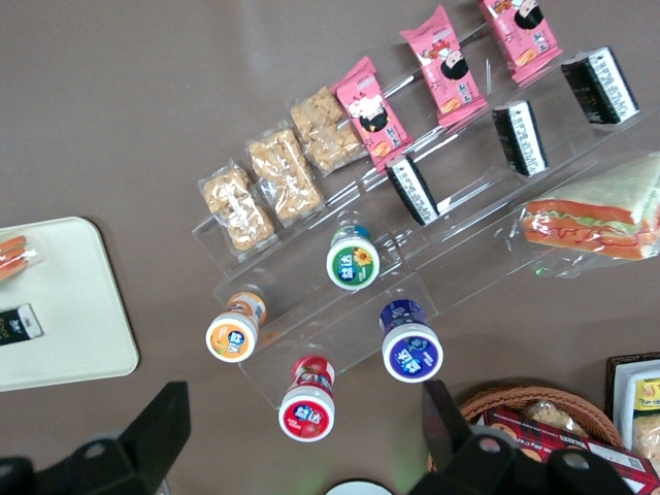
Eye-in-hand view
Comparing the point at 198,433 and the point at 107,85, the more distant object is the point at 198,433.
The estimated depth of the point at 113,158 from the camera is 56.8 cm.
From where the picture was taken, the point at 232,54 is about 52.5 cm away.
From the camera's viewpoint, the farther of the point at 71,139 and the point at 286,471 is the point at 286,471.
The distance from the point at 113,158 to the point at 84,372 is 36.3 cm.
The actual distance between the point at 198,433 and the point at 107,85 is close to 56.8 cm.
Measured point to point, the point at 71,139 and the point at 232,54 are 26.5 cm apart.
